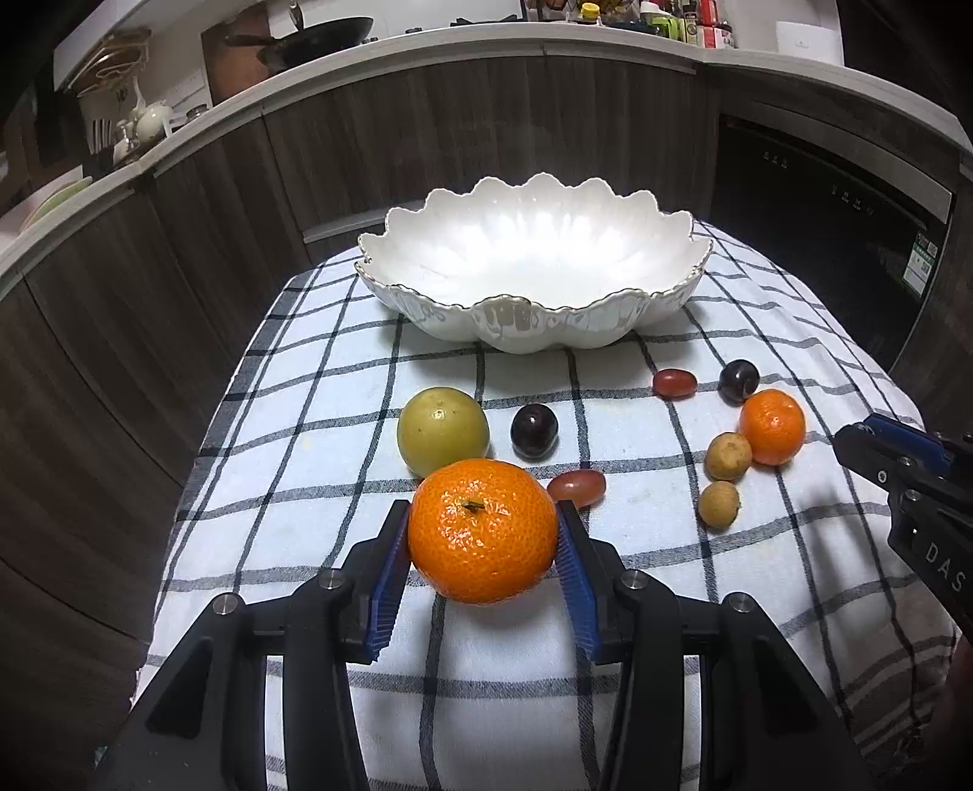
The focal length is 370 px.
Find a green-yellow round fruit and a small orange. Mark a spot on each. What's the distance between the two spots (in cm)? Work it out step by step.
Green-yellow round fruit: at (444, 426), depth ≈ 17.2 cm
Small orange: at (481, 517), depth ≈ 9.4 cm
Offset in the image plane ≈ 2.7 cm
Depth offset = 17.2 − 9.4 = 7.8 cm
Distance = √(offset in the image plane² + depth offset²) = √(2.7² + 7.8²) = 8.3 cm
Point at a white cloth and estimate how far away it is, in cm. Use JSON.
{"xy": [474, 696], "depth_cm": 11.9}
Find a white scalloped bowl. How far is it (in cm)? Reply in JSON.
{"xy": [539, 264], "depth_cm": 33.5}
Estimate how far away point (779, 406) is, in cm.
15.6
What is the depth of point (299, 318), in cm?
32.6
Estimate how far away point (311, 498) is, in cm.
19.4
